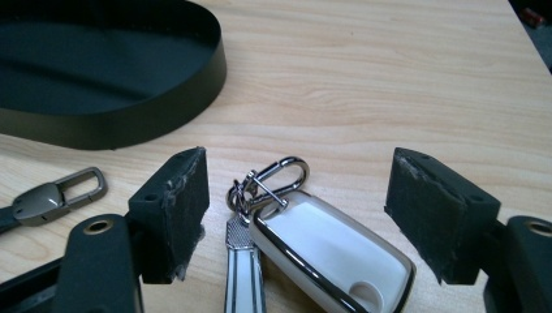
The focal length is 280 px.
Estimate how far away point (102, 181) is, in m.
0.158
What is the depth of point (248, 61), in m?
0.239
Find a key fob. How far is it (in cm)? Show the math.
Pixel: (352, 270)
Endpoints: (306, 293), (355, 221)
Size in the image = sqrt((355 - 306)^2 + (293 - 221)^2) = 87 px
True size: about 3.6 cm
Depth = focal length * true size / size in the image = 280 * 3.6 / 87 = 11.6 cm
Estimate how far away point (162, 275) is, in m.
0.070
